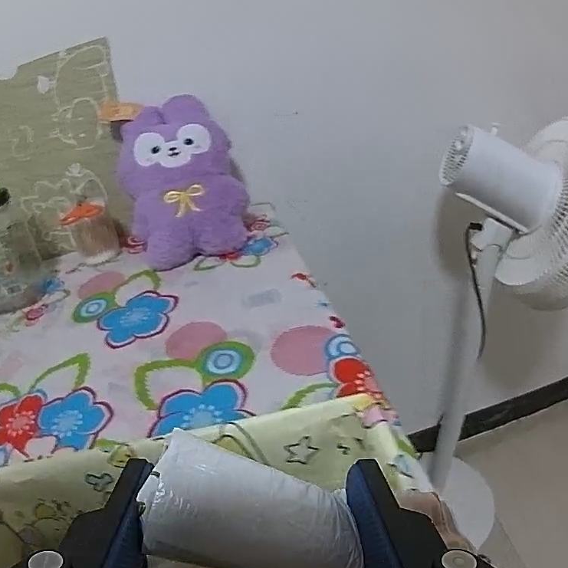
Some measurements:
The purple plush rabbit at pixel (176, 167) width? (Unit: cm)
12.3 centimetres

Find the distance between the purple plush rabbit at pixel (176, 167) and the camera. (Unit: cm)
49.9 centimetres

